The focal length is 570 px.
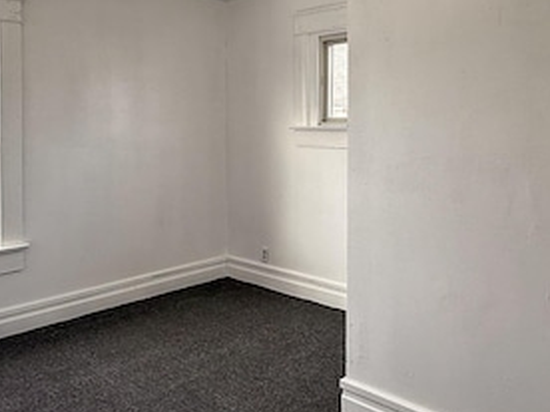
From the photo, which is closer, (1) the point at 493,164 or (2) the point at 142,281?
(1) the point at 493,164

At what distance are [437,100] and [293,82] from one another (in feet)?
7.25

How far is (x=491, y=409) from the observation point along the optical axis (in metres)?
2.04

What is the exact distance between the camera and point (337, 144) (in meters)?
3.95

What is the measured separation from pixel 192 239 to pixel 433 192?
9.34ft

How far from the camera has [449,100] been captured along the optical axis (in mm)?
2054

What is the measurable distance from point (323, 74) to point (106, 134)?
1.59 meters

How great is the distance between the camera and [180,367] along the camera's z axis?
10.3ft

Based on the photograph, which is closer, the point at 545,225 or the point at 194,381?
the point at 545,225

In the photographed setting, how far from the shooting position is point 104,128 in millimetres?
4044

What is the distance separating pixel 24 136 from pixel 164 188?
109 cm

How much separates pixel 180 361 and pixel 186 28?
2.54 metres

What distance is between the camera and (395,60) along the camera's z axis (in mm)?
2220

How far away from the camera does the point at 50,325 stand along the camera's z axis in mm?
3858

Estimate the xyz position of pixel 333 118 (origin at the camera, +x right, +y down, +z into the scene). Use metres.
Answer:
(0.44, -0.64, 4.05)

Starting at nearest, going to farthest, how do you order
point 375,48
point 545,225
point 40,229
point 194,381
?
point 545,225
point 375,48
point 194,381
point 40,229

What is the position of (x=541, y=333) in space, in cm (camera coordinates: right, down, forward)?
(90, 43, 187)

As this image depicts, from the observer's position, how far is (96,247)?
13.4 ft

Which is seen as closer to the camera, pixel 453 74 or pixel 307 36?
pixel 453 74

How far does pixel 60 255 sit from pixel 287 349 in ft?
5.50

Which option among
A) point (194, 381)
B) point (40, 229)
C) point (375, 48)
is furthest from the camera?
point (40, 229)

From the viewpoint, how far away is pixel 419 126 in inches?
85.1

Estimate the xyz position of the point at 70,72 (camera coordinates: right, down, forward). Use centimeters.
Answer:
(-133, -89, 382)
